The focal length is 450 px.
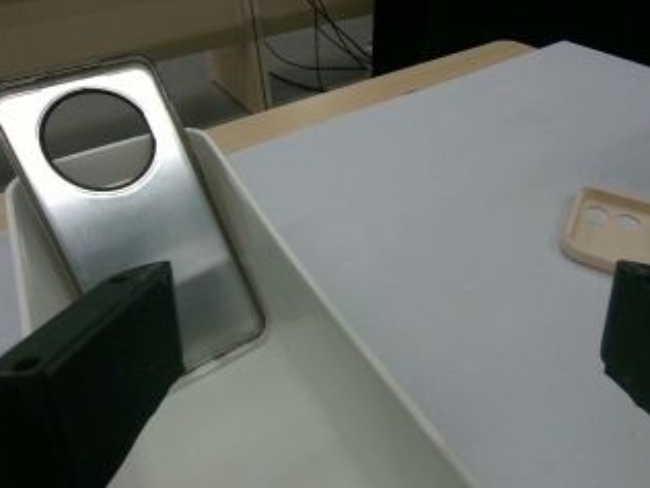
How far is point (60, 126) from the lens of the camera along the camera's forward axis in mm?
1961

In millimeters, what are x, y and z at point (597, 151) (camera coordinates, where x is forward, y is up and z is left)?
(390, 85, -249)

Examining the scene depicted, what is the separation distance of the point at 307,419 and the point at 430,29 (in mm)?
1479

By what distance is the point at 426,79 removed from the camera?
569 millimetres

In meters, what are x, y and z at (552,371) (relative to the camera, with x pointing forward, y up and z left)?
(0.232, -0.069, -0.123)

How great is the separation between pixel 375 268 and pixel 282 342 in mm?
83

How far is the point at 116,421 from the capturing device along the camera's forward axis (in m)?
0.073

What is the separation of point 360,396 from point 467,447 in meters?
0.081

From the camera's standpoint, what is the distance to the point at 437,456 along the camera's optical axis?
12.2cm

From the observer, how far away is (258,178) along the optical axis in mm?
383

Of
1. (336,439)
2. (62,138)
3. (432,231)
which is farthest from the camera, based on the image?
(62,138)

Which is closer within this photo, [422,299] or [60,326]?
[60,326]

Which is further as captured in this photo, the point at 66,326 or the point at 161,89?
the point at 161,89

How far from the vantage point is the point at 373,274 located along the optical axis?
292mm

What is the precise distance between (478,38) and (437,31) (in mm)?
140

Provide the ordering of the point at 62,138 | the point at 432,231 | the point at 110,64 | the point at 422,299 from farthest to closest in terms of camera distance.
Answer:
the point at 62,138
the point at 432,231
the point at 422,299
the point at 110,64

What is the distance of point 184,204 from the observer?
249 millimetres

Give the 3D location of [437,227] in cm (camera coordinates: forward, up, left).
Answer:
(32.4, 1.2, -8.3)

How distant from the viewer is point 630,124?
421 millimetres

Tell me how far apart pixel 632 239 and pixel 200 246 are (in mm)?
292

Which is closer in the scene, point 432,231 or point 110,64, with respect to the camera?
point 110,64

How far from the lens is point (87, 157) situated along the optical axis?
239mm

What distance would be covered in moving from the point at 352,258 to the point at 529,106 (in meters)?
0.298
